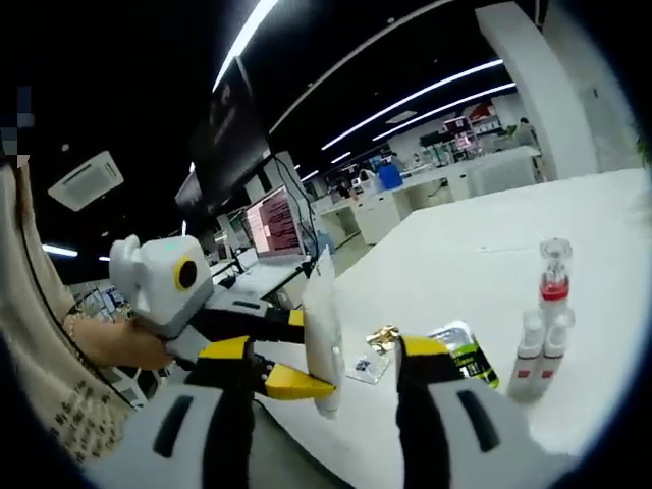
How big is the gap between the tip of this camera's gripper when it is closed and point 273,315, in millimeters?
82

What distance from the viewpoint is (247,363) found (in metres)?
0.082

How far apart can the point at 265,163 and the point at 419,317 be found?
0.503m

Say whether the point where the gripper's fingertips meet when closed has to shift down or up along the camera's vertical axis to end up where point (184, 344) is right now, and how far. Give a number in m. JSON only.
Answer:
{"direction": "down", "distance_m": 0.024}

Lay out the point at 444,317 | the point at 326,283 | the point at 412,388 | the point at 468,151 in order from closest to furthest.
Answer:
the point at 412,388
the point at 326,283
the point at 444,317
the point at 468,151

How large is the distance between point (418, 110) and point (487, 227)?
18.388 feet

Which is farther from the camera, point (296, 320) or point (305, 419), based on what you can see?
point (305, 419)

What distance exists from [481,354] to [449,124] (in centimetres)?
508.7

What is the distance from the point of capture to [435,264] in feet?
1.738

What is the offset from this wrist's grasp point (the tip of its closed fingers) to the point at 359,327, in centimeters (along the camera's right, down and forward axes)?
(6.5, 12.8, 31.2)

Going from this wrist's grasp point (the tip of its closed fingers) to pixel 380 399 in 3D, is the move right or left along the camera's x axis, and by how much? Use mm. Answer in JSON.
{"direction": "right", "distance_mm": 70}

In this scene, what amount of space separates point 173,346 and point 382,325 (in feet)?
1.262

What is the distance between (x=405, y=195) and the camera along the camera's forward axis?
9.149 ft

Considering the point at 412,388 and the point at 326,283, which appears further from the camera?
the point at 326,283

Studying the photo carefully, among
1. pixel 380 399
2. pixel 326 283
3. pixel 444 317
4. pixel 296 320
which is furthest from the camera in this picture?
pixel 444 317

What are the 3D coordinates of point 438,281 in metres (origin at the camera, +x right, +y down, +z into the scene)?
(0.272, 0.091, 0.453)

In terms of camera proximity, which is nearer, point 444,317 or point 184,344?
point 184,344

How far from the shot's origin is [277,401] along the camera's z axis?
30.4 centimetres

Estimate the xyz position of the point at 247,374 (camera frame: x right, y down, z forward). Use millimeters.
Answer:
(-34, 58, 77)

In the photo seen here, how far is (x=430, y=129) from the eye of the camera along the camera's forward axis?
15.142 ft

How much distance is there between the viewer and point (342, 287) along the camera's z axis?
669 mm

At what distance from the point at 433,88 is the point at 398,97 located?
82.9 cm

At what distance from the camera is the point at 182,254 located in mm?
136

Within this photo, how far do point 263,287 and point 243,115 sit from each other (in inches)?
18.80

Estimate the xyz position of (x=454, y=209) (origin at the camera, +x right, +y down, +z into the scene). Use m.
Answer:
(0.620, -0.164, 0.872)

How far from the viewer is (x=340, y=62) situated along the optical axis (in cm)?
204.7

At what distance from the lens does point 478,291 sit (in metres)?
0.342
